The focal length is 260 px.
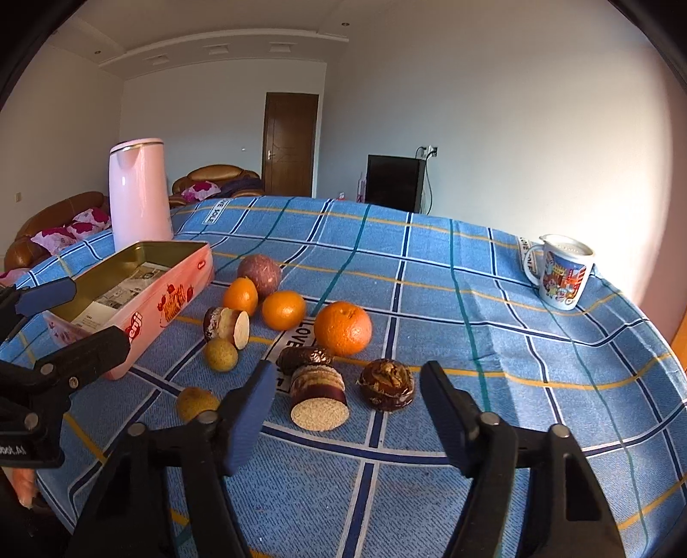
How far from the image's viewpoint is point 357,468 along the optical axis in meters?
0.125

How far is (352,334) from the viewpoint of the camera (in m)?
0.196

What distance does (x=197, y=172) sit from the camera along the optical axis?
10.169 feet

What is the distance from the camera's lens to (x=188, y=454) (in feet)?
0.173

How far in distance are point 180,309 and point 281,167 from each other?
4.384m

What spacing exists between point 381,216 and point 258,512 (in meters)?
0.448

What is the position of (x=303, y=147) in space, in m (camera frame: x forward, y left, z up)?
(3.916, 0.722, 2.493)

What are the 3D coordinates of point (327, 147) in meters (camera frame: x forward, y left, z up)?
(3.539, 0.284, 2.241)

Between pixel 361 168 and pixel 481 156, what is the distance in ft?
5.423

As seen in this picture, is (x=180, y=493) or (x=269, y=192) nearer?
(x=180, y=493)

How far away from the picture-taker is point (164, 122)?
8.871 ft

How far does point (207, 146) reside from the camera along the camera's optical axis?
3.219 meters

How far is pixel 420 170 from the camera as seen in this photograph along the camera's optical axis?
1.451 meters

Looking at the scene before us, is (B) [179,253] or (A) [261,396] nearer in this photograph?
(A) [261,396]

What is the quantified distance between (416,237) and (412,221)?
0.116 feet

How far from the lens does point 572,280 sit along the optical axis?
0.915ft

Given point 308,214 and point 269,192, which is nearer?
point 308,214

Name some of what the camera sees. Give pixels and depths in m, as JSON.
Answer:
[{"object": "biggest", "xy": [342, 329], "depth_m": 0.195}, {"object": "printed mug", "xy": [563, 275], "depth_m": 0.287}]
